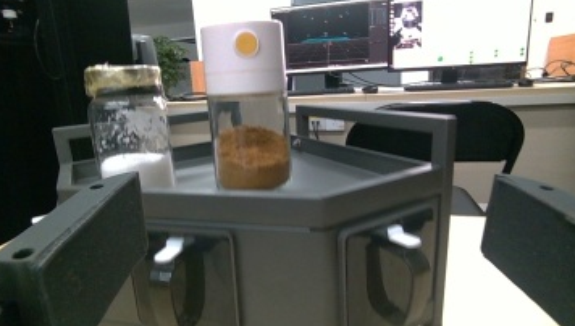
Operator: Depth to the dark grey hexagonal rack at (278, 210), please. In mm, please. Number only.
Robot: 180
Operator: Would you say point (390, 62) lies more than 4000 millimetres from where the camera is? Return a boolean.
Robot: False
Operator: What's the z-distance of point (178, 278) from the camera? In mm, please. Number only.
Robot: 196
